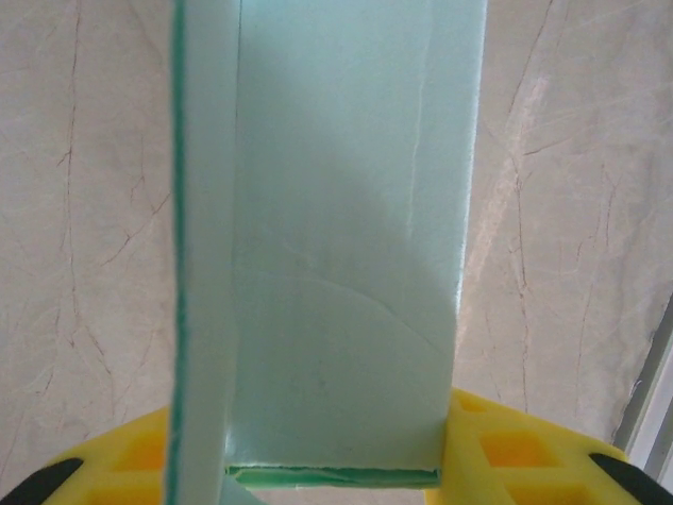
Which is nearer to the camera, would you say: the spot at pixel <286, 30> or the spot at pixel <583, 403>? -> The spot at pixel <286, 30>.
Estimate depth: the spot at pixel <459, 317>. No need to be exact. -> 18 centimeters.
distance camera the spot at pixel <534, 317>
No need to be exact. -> 18 centimeters.
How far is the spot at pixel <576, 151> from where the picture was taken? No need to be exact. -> 17 centimeters.
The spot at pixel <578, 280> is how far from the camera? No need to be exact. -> 18 centimeters.
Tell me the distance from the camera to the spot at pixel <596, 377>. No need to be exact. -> 18 centimeters.
